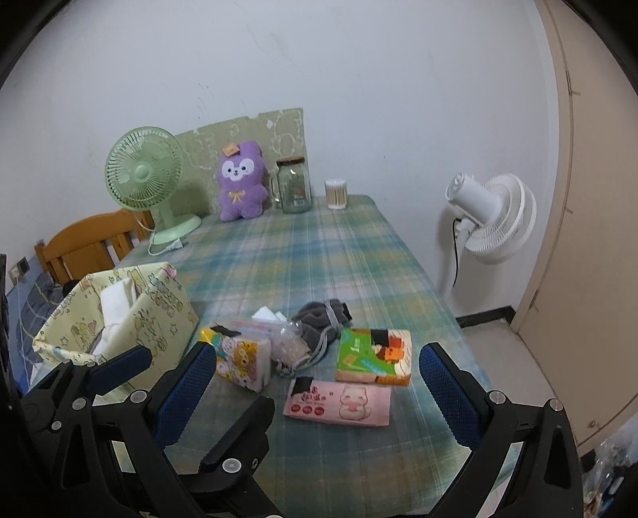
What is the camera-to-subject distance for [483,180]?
68.3cm

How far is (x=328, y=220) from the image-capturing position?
0.556 metres

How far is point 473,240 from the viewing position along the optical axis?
61.3 centimetres

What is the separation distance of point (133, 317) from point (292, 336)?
0.163 m

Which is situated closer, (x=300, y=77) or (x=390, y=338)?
(x=390, y=338)

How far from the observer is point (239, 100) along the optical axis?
540mm

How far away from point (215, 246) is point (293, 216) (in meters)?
0.208

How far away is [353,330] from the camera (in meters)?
0.244

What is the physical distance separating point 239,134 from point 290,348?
24.70 inches

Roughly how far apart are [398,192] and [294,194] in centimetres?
34.4

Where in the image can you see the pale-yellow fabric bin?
(72,335)

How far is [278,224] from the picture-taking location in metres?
0.568

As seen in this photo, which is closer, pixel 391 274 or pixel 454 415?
pixel 454 415

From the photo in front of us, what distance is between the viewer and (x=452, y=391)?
0.074 meters

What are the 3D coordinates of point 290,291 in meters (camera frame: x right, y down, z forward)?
(-0.037, 0.024, 0.348)

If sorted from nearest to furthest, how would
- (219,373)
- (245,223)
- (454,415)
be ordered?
(454,415)
(219,373)
(245,223)

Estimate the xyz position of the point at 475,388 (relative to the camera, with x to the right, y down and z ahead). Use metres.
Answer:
(0.056, 0.040, 0.067)

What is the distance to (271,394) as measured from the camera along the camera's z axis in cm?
21.5
